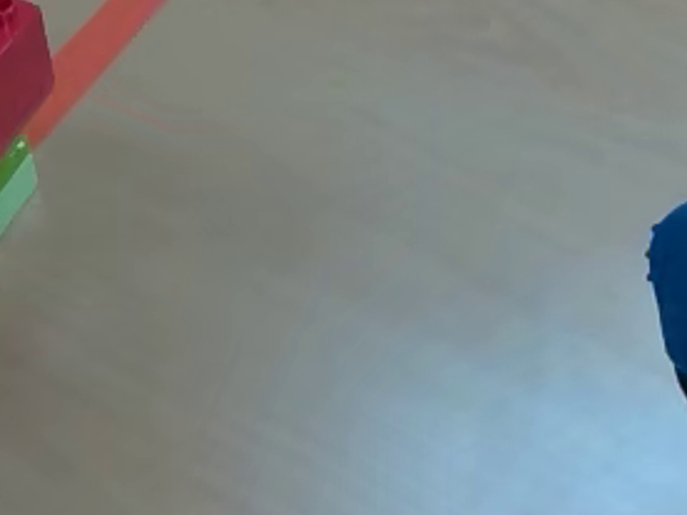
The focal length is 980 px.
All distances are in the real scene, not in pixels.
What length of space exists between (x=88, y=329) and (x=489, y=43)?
20.7 cm

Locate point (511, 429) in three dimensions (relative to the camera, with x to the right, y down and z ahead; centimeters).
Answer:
(5.7, 5.8, 33.4)

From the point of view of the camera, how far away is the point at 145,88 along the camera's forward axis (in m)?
0.380

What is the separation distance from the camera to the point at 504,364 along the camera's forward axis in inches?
13.57

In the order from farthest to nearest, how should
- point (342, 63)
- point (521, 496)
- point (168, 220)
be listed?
1. point (342, 63)
2. point (168, 220)
3. point (521, 496)

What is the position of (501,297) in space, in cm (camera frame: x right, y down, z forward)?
(5.8, 1.4, 35.7)

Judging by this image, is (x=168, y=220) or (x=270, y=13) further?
(x=270, y=13)

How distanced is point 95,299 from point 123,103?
0.276 ft

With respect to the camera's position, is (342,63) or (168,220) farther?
(342,63)

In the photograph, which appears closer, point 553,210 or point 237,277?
point 237,277

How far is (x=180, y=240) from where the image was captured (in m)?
0.350

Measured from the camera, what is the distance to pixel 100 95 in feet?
1.232

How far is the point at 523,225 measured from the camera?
373mm

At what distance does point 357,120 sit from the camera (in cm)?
38.6

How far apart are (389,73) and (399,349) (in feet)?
0.401

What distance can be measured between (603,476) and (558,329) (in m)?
0.054

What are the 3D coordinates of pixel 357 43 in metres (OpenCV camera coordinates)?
(0.006, -0.090, 0.405)

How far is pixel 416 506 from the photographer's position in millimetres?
317

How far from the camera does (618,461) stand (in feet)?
1.093

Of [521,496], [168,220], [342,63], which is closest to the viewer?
[521,496]

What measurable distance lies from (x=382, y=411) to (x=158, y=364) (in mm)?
76

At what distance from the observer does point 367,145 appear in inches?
14.99

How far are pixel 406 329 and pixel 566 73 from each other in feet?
0.471
